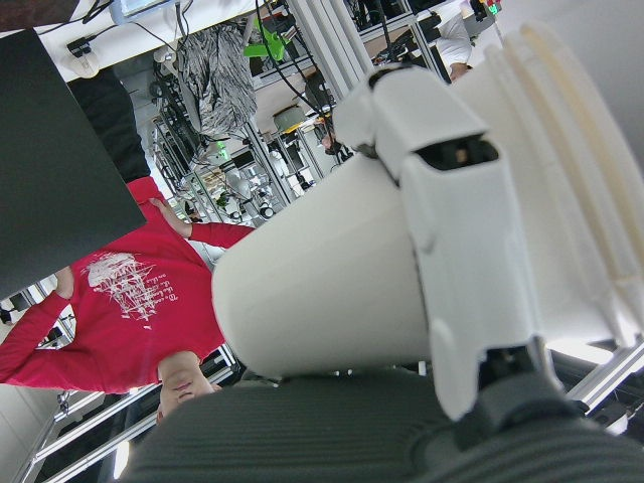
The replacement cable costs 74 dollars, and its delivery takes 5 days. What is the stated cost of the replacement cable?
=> The replacement cable costs 74 dollars.
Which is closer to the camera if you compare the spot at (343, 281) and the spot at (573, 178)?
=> The spot at (573, 178)
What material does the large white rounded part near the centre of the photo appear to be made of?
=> Smooth plastic
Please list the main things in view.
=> White gripper parts, a person, cables, metal frames, a black panel
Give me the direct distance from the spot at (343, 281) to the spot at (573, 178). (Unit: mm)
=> 50 millimeters
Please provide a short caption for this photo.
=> Upside-down view of a busy robotics workspace
